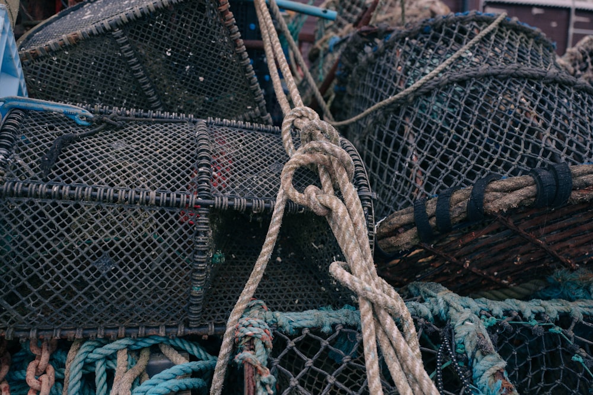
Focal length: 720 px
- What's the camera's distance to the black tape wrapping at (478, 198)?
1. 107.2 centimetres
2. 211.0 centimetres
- 1. 107.2 centimetres
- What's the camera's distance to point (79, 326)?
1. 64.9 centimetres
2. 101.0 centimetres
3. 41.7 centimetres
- 2. 101.0 centimetres
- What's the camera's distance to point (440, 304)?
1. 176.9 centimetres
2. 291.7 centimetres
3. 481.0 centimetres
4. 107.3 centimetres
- 4. 107.3 centimetres
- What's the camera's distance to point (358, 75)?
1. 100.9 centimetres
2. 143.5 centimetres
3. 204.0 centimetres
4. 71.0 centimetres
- 2. 143.5 centimetres
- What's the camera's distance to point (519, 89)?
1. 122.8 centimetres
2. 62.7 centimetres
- 1. 122.8 centimetres
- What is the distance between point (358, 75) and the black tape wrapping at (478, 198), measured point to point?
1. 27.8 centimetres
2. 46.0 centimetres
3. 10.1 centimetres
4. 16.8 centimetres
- 2. 46.0 centimetres
